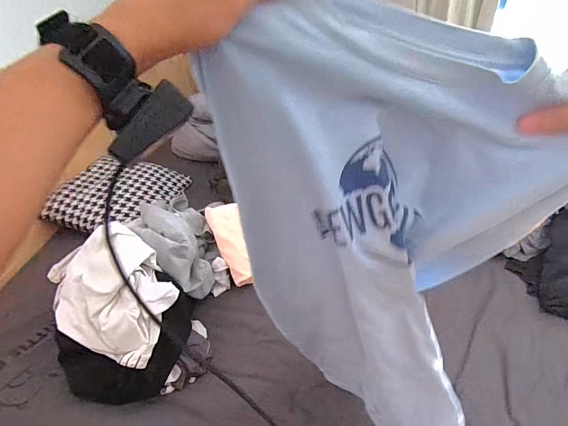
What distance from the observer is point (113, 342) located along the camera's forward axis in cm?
75.3

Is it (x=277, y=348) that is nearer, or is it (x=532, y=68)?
(x=532, y=68)

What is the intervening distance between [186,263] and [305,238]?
55.8cm

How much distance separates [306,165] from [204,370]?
0.649 m

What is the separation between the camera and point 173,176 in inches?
53.37

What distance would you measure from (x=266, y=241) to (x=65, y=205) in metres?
0.990

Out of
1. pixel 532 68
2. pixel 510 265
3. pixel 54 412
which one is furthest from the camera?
pixel 510 265

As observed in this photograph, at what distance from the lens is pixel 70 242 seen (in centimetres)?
109.6

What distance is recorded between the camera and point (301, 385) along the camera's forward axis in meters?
0.754

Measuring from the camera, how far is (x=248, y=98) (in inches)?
12.18

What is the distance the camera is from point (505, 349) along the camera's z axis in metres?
0.752

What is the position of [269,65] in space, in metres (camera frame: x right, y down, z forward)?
(-0.012, -0.127, 0.296)

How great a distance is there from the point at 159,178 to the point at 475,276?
110.7cm

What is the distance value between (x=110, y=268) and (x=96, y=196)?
1.511 feet

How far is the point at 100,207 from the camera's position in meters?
1.158

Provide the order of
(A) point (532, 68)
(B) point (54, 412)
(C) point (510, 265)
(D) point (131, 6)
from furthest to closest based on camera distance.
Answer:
(C) point (510, 265)
(B) point (54, 412)
(A) point (532, 68)
(D) point (131, 6)

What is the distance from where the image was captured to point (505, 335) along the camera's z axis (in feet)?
2.540

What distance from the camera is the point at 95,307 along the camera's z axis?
78.6cm

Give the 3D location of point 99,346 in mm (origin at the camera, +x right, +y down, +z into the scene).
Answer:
(-403, 292, 772)

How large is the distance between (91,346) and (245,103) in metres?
0.726

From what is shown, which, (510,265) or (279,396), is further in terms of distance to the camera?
(510,265)

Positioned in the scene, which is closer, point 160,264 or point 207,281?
point 160,264

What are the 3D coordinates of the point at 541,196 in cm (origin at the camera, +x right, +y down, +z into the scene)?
(24.3, -1.6, 31.0)
